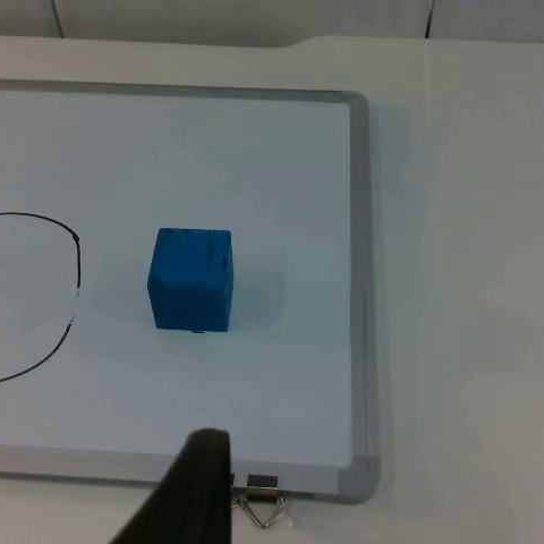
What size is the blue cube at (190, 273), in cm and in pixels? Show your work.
True size: about 6.9 cm
Edge pixels: (188, 330), (192, 229)
Apparent size = sqrt((192 - 188)^2 + (330 - 229)^2) = 101 px
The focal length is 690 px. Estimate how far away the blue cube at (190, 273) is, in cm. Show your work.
Distance = focal length * true size / apparent size = 690 * 6.9 / 101 = 47.1 cm
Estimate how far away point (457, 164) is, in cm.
59.1
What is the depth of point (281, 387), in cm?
44.7
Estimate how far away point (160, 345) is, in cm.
46.9
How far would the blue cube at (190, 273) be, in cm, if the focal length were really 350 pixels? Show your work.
Distance = focal length * true size / apparent size = 350 * 6.9 / 101 = 23.9 cm
